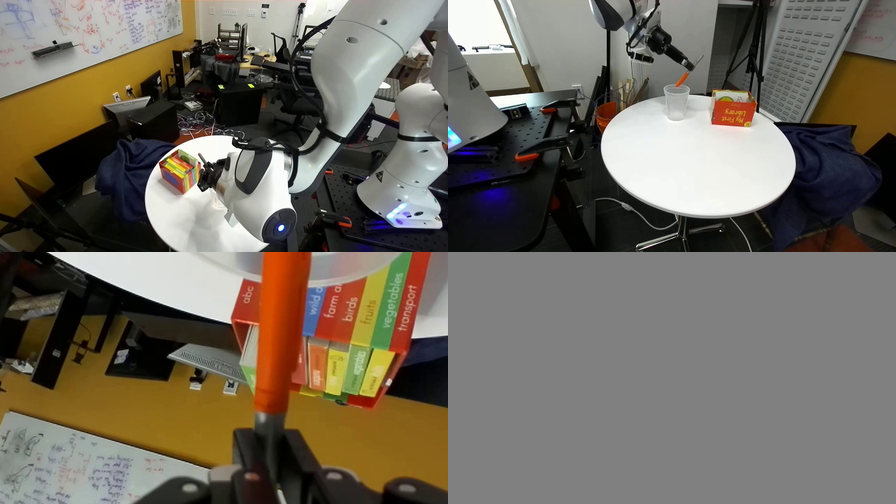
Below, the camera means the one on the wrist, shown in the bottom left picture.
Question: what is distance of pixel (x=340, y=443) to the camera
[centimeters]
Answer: 179.7 cm.

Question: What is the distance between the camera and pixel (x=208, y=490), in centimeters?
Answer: 11.9 cm.

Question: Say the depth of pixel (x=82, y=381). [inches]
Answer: 111.8 in.

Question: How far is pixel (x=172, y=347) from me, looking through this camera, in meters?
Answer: 2.229 m.

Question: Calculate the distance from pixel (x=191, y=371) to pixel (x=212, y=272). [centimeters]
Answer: 194.7 cm.

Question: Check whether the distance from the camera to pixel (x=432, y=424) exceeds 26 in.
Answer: Yes.

